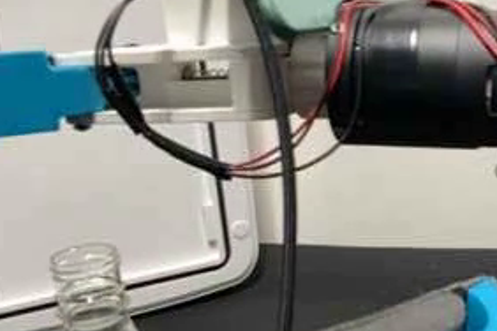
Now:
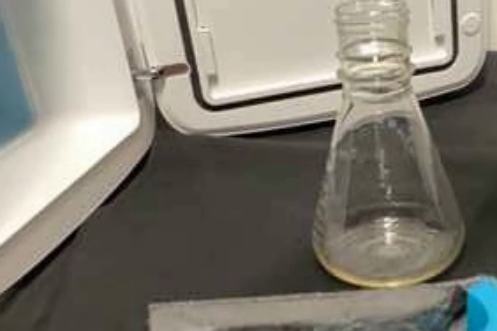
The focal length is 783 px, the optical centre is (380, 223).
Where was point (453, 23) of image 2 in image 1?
[224, 229]
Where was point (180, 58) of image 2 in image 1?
out of view
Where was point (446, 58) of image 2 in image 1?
[219, 259]
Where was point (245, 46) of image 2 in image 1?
[18, 261]
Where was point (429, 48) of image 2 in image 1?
[203, 251]
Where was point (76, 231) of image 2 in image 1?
out of view
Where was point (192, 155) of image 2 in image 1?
out of view
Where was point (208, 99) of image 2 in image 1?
out of view
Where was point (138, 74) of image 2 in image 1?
out of view
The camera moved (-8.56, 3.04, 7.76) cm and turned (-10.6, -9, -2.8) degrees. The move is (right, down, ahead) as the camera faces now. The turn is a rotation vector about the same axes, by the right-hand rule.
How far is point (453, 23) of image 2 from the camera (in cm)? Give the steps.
Match in image 1: (224, 229)
Lens distortion: small
With the camera's turn undone = (224, 229) rotated by (10.6, 9, 2.8) degrees = (351, 79)
Parallax in x = 351 - 453 = -102 px
Pixels from centre = 351 - 380 = -29 px
Depth = (focal length × move right - pixels from centre × move ahead) / parallax = (783 × (-8.56) - (-29) × 7.76) / (-102) = (-6702.48 - (-225.04)) / (-102) = -6477.44 / (-102) = 63.5 cm
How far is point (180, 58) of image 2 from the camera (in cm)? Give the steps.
Match in image 1: out of view, so can't triangulate
Depth ≈ 58.4 cm
